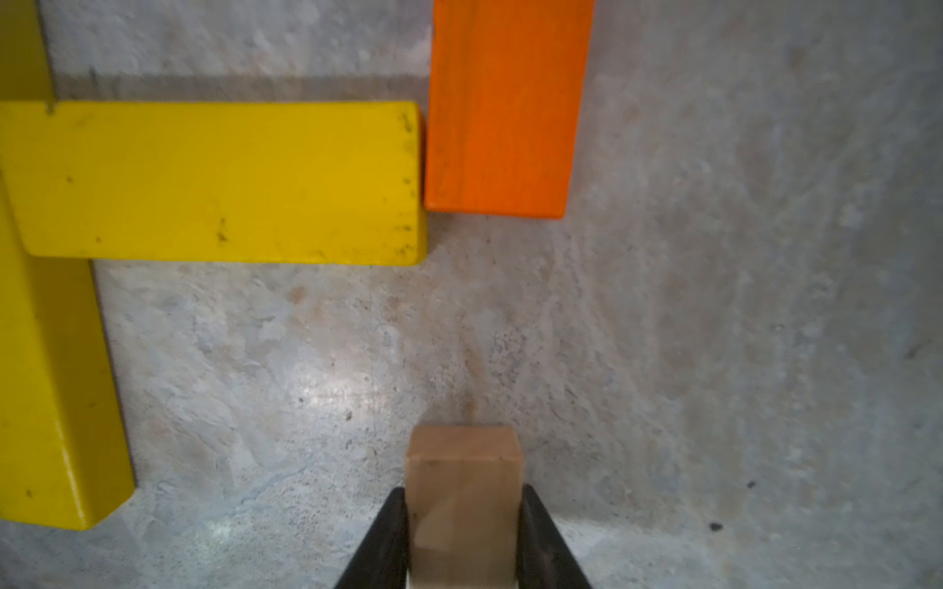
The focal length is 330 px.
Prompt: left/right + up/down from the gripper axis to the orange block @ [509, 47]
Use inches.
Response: right: 0.3, up: 4.0

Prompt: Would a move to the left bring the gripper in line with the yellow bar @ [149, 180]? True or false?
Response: True

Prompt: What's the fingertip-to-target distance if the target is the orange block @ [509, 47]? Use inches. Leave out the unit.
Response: 4.0

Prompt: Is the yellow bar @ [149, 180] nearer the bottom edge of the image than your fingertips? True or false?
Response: False

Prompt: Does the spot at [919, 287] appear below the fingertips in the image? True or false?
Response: False

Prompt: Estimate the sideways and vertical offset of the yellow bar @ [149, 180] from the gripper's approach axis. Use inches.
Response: left: 2.6, up: 3.1

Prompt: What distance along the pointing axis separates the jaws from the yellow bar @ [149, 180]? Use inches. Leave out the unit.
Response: 0.5

